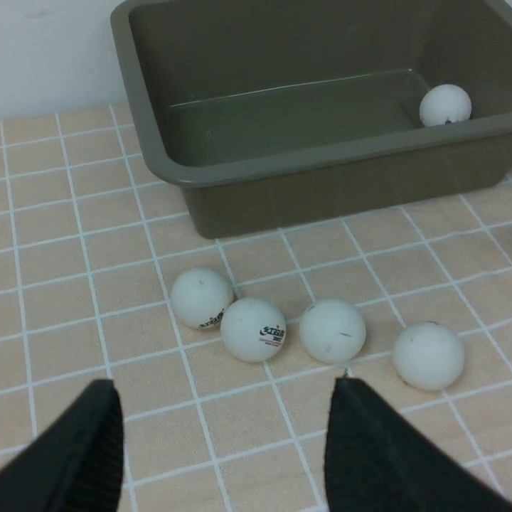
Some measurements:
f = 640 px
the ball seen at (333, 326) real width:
0.039 m
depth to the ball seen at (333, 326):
0.375 m
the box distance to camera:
0.583 m
